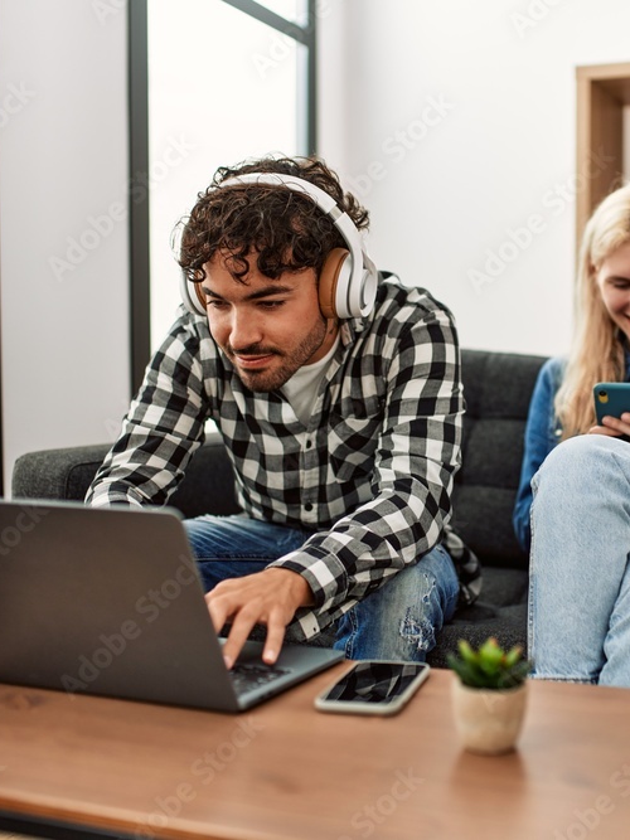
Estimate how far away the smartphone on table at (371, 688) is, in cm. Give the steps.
Endpoints: (314, 706), (429, 667)
Actual span ~ 11.6 cm
Apparent span = sqrt((429 - 314)**2 + (706 - 667)**2) = 121 px
Focal length ~ 1090 px
Distance = focal length * actual span / apparent span = 1090 * 11.6 / 121 = 104.5 cm
